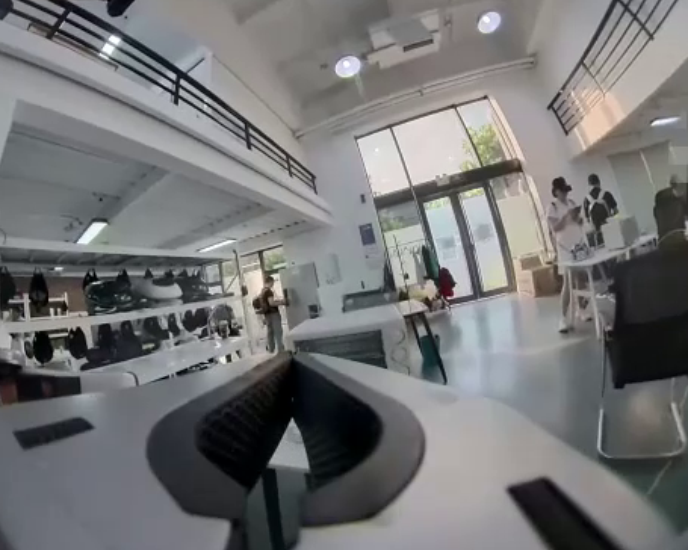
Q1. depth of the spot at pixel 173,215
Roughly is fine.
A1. 301cm

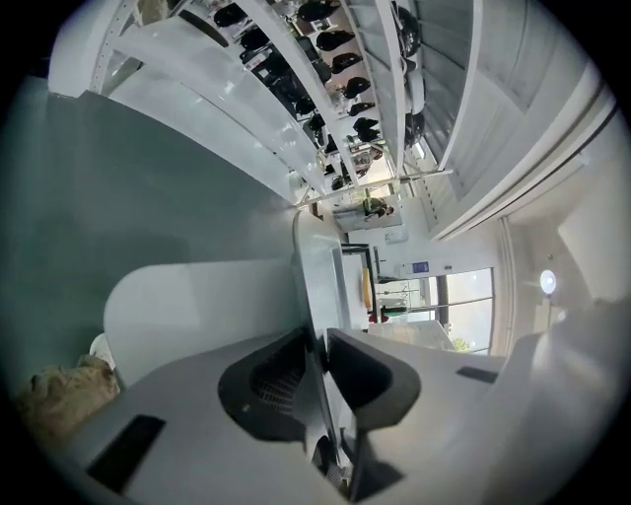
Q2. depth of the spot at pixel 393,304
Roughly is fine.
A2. 389cm

